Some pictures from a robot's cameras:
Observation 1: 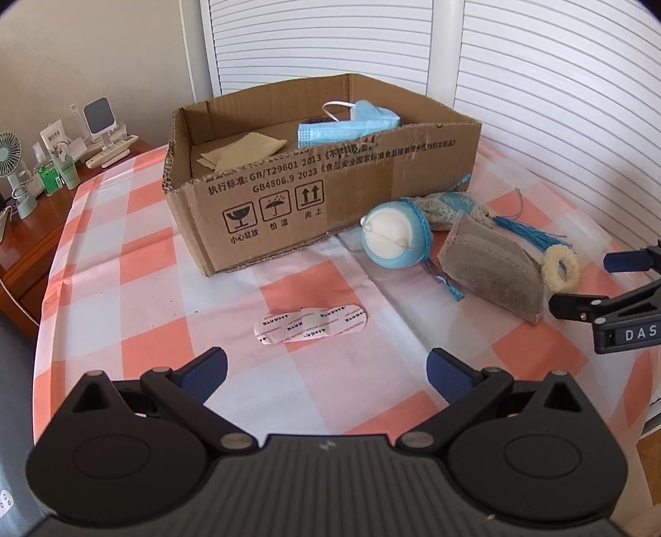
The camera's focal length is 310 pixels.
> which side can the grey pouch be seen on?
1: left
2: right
2
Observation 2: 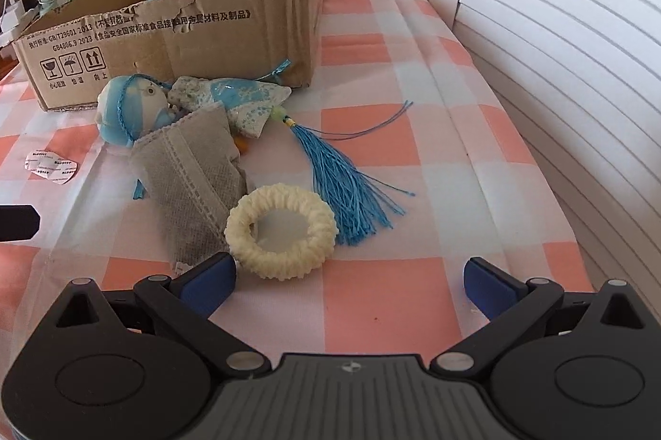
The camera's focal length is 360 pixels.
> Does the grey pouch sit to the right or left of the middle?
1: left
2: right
1
